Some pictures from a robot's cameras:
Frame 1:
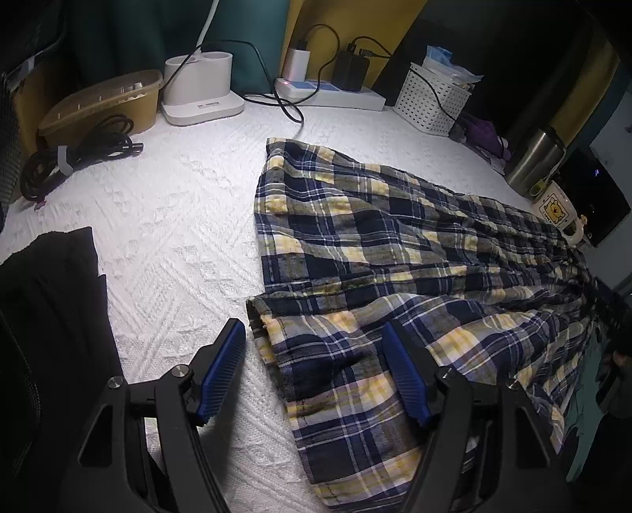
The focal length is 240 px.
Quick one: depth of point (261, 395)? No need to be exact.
It's 4 in away.
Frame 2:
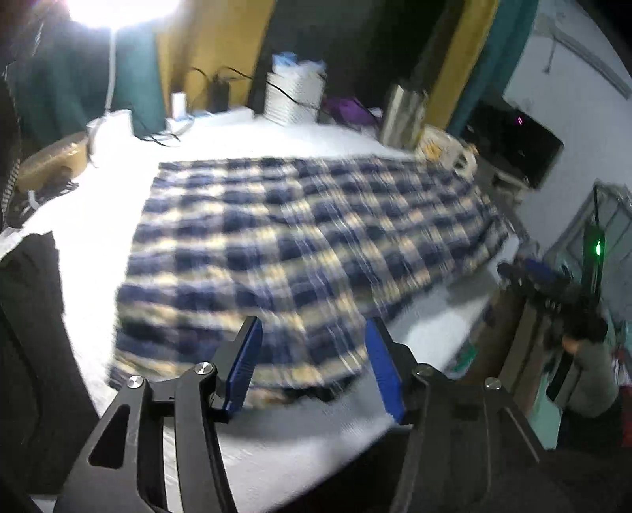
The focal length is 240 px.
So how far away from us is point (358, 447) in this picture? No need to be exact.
About 5 in.
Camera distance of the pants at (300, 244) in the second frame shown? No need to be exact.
8 in or so.
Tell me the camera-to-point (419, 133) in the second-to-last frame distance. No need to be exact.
14 in.
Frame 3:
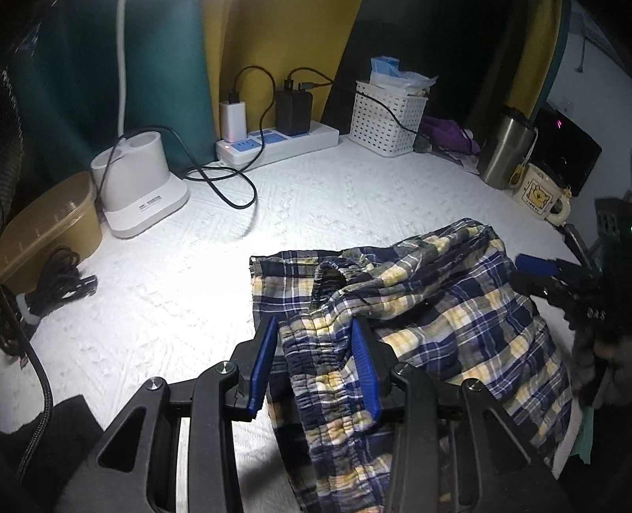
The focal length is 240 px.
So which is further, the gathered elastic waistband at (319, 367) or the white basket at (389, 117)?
The white basket is farther.
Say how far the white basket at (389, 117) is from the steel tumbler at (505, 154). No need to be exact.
It's about 9 in.
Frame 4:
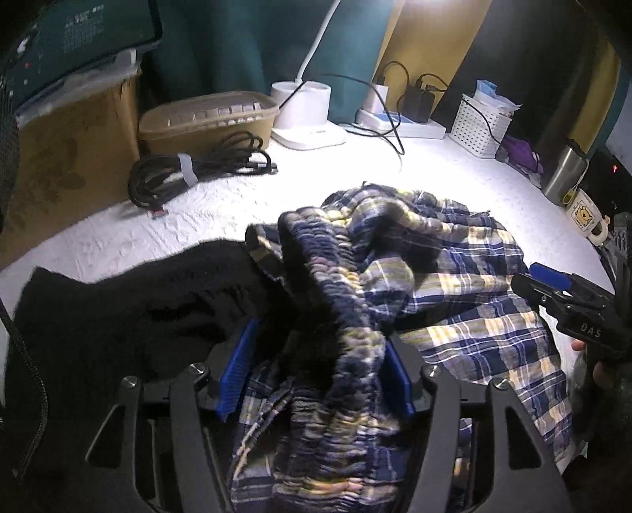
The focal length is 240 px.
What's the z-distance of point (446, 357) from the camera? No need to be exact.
Somewhere near 4 in.
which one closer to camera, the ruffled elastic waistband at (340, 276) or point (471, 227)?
The ruffled elastic waistband at (340, 276) is closest.
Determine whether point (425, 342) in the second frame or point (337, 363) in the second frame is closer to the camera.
Point (337, 363) in the second frame, I think.
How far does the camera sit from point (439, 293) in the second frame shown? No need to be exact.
The depth is 9 in.
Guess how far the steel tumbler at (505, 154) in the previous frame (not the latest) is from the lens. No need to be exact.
12 in from the camera.
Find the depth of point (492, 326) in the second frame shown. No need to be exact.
Estimated at 45 in.
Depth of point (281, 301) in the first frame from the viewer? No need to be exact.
Its depth is about 5 in.
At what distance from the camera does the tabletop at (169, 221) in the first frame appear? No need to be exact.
Around 6 in.
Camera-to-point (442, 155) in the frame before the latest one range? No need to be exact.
I'd estimate 16 in.
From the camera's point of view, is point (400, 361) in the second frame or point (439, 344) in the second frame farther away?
Point (439, 344) in the second frame, I'd say.
